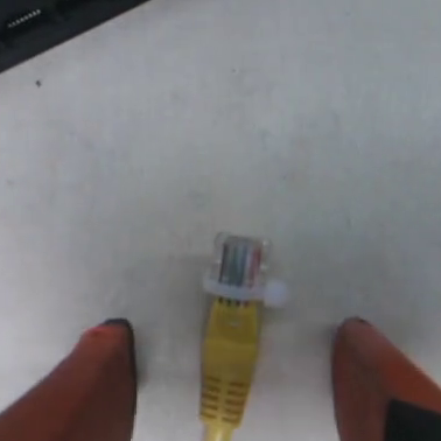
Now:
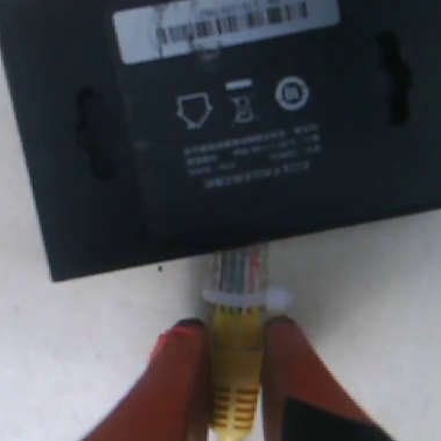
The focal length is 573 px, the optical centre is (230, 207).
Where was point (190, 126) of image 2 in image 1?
out of view
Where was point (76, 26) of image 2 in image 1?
out of view
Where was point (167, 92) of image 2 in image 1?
out of view
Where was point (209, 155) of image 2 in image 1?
out of view
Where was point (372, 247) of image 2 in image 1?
out of view
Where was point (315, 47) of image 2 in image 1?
out of view
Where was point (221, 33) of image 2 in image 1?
out of view
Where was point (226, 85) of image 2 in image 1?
out of view
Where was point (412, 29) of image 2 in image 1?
out of view
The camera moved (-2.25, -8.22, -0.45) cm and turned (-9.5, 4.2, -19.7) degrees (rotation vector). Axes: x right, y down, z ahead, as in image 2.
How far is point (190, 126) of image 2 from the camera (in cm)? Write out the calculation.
Same point in image 1: out of view, so can't triangulate
Estimated depth ≈ 10.4 cm
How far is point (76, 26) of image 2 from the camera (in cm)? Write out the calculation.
Same point in image 1: out of view, so can't triangulate
Estimated depth ≈ 10.2 cm
